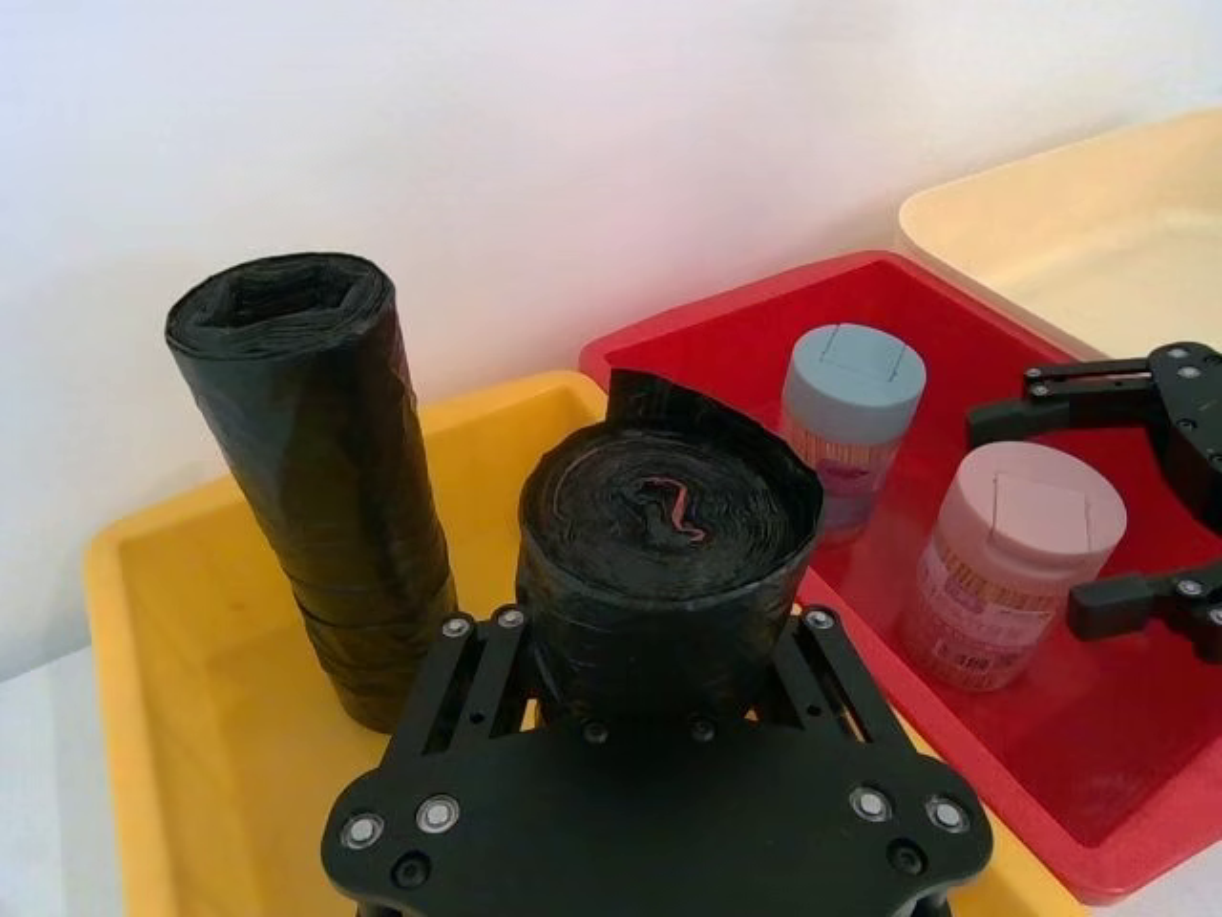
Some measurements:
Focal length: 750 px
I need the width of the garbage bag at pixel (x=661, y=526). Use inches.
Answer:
1.8 inches
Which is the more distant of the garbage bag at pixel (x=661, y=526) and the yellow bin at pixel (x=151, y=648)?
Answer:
the yellow bin
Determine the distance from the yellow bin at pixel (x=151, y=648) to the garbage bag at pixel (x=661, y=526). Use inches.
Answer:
7.3 inches
